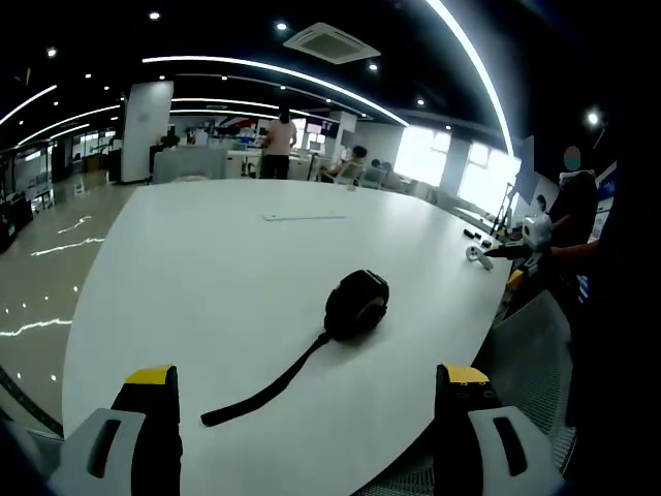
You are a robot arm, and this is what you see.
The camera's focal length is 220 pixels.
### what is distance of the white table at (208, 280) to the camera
32.7 cm.

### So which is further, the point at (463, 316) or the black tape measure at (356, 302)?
The point at (463, 316).

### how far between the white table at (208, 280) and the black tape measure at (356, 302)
23.8 cm.

